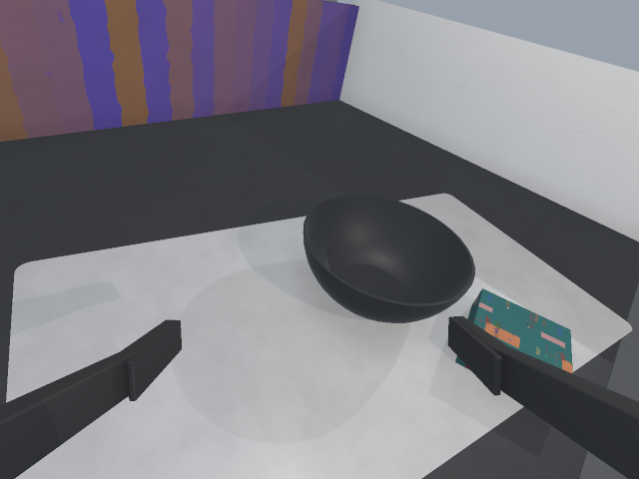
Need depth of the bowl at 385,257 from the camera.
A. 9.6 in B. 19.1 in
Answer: B.
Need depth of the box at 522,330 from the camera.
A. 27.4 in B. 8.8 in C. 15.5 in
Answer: C.
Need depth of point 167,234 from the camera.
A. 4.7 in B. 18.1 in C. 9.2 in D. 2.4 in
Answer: B.
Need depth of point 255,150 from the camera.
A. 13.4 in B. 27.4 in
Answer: B.
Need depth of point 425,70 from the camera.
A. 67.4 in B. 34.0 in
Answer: B.
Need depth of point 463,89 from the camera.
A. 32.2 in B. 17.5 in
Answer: A.
